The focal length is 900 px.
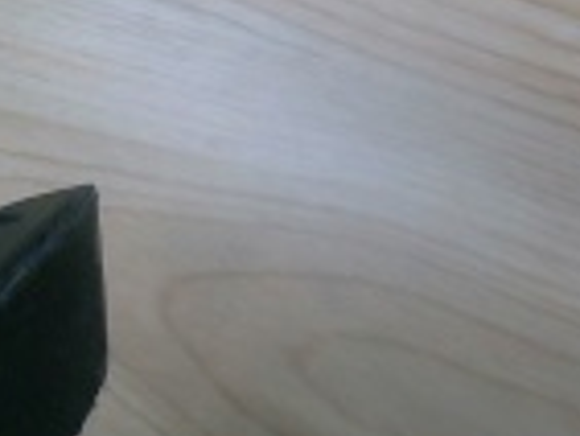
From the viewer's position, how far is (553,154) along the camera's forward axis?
130 mm

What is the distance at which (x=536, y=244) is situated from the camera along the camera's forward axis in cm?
12.4

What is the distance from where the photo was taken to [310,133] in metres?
0.14

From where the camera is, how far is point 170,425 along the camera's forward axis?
123mm

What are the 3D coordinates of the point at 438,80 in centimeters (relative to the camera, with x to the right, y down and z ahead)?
(2.3, -2.2, 13.8)

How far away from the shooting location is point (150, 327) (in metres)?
0.13

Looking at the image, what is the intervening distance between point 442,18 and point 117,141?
55mm

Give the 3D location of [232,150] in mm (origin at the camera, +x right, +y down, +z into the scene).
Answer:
(-9, -11, 139)

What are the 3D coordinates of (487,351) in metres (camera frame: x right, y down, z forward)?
(0.027, 0.018, 0.120)

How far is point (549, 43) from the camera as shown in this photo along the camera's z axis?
137 millimetres

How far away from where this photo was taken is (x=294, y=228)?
0.13 metres

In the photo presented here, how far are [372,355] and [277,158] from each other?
34 mm

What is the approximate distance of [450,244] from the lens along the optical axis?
4.98 inches

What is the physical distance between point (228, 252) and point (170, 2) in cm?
4.7

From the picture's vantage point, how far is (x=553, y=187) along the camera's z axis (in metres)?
0.13

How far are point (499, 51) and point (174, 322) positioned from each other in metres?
0.07
